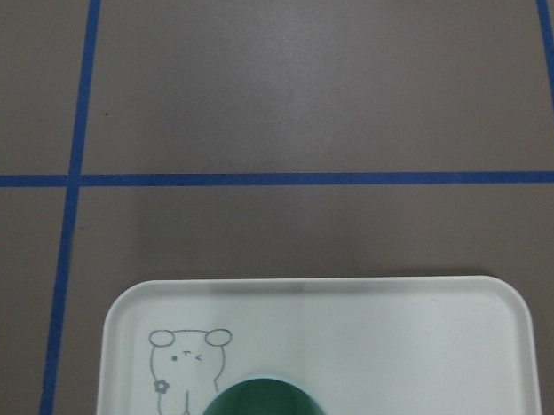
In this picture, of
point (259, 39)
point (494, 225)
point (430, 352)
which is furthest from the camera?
point (259, 39)

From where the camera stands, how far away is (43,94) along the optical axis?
0.342 meters

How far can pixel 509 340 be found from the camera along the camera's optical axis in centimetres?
30.4

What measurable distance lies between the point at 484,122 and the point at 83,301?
35.1 cm

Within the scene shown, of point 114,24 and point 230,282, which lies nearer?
point 230,282

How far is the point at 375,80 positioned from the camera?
0.349 m

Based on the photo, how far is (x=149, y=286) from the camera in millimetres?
303

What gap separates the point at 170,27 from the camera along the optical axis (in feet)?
1.169

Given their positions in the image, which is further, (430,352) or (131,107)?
(131,107)

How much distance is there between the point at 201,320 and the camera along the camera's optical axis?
304mm

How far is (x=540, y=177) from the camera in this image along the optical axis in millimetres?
333

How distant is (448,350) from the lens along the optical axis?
30.2 cm

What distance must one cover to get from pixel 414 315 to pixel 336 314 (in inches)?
2.31

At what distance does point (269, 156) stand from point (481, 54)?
20.7 centimetres

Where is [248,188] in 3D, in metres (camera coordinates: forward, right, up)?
(0.328, -0.023, 0.015)

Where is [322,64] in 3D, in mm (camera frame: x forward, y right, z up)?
(351, 39, 123)

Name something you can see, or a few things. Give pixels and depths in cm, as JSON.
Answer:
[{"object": "tray", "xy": [391, 334], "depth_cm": 30.4}]

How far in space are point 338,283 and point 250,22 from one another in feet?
0.773
